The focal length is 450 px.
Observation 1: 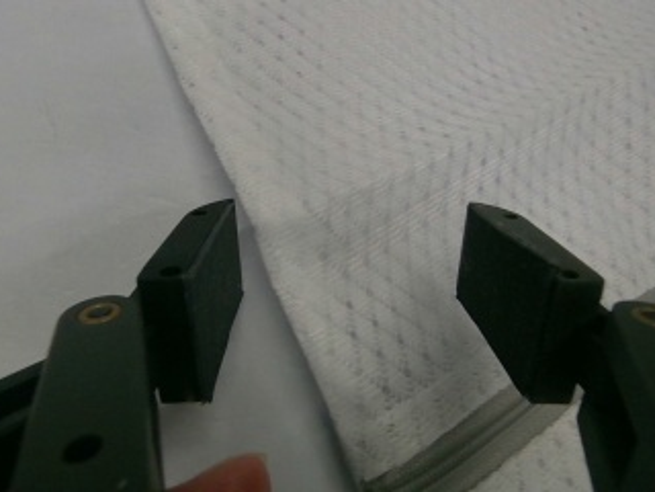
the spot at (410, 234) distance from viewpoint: 12.2 centimeters.
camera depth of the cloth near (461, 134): 13.5 centimeters.
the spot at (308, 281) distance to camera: 11.1 centimeters.
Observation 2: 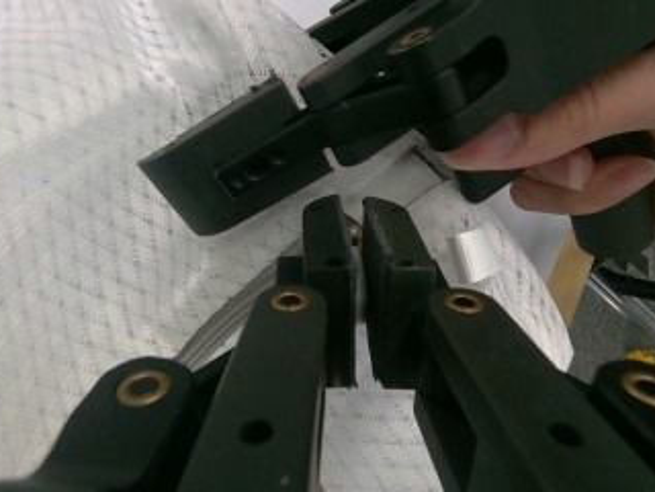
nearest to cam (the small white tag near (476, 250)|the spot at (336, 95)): The spot at (336, 95).
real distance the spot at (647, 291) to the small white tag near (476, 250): 142.9 centimeters.
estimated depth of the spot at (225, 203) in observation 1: 9.1 centimeters.
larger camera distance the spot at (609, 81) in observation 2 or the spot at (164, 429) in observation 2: The spot at (609, 81) in observation 2.
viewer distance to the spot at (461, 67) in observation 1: 14.4 centimeters.
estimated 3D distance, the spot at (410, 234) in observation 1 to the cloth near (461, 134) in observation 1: 3.8 centimeters.
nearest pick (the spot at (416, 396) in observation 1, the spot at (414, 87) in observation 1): The spot at (416, 396) in observation 1.
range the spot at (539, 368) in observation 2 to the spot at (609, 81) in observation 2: 7.7 centimeters.
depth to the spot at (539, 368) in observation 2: 6.1 centimeters.
